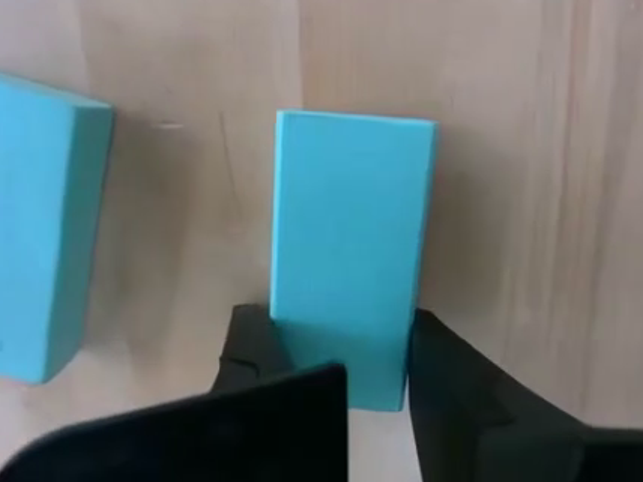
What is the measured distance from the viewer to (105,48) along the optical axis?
0.321 feet

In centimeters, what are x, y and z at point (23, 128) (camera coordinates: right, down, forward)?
(-5.2, -1.9, 8.8)

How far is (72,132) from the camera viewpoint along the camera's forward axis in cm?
8.8

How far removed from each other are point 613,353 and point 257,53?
0.10m

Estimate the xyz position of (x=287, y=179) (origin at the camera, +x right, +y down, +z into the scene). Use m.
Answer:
(-0.006, -0.011, 0.088)

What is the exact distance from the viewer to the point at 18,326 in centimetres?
9.7

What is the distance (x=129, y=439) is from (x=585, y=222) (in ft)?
0.32

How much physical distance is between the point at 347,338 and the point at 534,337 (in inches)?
1.87

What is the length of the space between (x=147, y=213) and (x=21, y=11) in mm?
44

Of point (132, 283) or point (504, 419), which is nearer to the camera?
point (504, 419)

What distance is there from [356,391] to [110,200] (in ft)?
0.21

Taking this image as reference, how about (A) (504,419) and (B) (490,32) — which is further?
(B) (490,32)

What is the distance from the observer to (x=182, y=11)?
0.313ft

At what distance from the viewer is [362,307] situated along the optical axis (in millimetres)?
92

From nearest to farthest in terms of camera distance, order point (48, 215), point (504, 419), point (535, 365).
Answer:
point (504, 419) → point (48, 215) → point (535, 365)

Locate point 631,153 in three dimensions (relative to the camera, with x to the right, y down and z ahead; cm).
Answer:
(6.5, -1.8, 9.8)

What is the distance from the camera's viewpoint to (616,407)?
11.3 centimetres

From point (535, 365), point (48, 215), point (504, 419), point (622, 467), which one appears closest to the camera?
point (622, 467)

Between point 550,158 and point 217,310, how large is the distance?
0.261 ft

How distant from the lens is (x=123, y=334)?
114 millimetres

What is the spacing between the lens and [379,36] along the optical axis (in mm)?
95

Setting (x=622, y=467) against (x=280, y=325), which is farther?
(x=280, y=325)

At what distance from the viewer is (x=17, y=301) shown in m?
0.10
